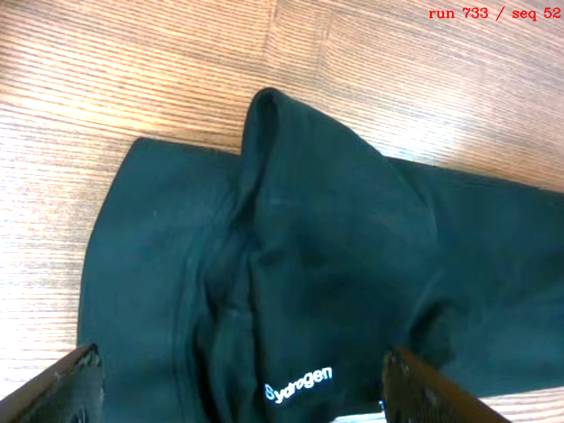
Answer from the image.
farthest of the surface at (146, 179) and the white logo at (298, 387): the white logo at (298, 387)
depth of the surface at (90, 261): 22.1 centimeters
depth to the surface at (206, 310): 25.1 centimeters
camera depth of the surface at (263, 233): 25.3 centimeters
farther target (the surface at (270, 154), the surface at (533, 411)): the surface at (533, 411)
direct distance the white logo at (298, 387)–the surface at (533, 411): 26.6 centimeters
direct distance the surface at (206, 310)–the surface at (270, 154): 10.0 centimeters
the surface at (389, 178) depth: 28.2 centimeters
